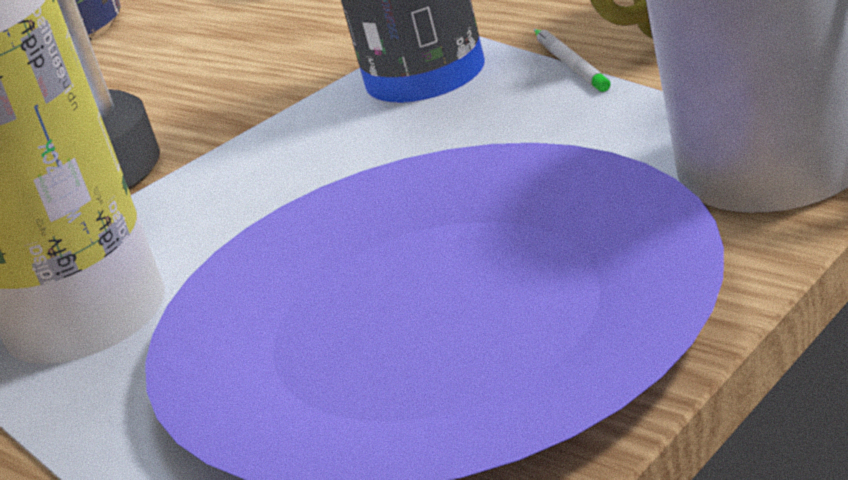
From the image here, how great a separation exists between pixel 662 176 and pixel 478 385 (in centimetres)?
13.9

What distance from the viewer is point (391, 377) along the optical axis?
24.82 inches

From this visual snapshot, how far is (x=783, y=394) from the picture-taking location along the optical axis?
181.2 centimetres

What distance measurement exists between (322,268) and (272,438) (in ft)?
0.41

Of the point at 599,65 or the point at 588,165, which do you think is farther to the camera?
the point at 599,65

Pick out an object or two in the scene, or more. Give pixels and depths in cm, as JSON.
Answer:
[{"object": "pen", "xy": [573, 60], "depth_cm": 82.1}]

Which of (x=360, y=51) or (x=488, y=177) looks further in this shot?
(x=360, y=51)

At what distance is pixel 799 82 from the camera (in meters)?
0.64

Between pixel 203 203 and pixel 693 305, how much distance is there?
0.940ft

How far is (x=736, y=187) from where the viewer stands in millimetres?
674

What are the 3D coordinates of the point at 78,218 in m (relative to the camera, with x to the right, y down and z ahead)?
(-0.144, -0.009, 0.676)

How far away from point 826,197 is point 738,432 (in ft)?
3.74

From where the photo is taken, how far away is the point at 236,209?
785 millimetres

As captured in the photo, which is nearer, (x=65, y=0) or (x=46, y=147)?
(x=46, y=147)

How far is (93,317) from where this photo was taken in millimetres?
696

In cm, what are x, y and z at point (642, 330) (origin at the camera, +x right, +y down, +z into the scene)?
(8.2, 3.4, 60.6)

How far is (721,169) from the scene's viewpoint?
0.67m

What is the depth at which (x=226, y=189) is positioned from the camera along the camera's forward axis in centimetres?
80.5
